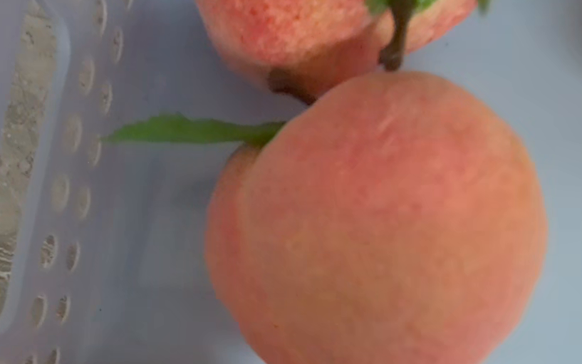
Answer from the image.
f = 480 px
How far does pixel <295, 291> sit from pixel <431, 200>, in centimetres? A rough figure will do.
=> 3
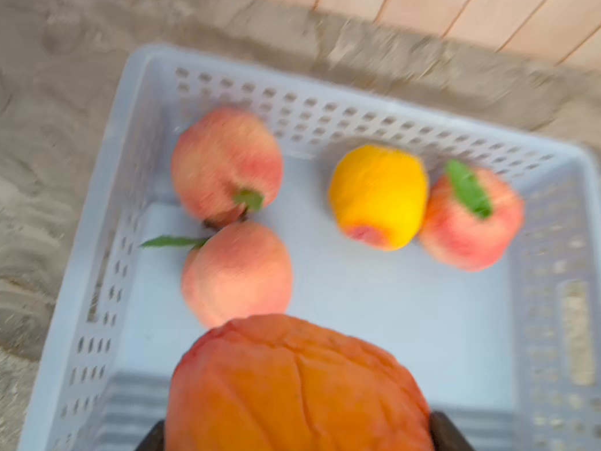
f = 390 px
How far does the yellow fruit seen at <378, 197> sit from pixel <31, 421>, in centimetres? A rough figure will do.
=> 22
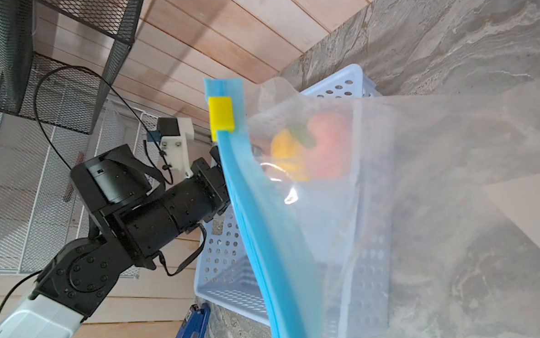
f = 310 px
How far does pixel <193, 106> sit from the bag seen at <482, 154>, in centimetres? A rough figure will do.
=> 66
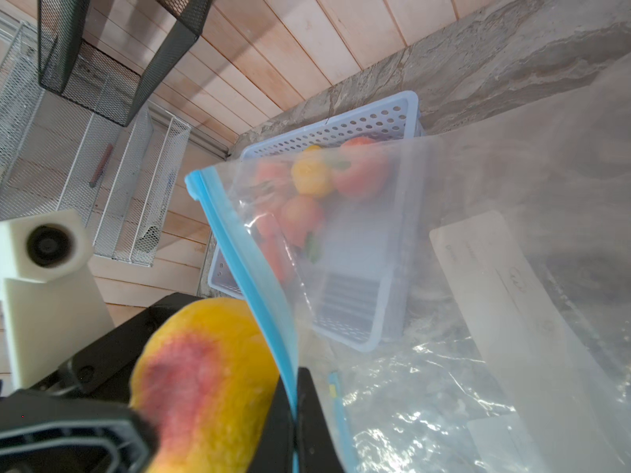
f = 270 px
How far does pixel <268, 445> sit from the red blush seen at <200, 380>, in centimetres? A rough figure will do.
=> 3
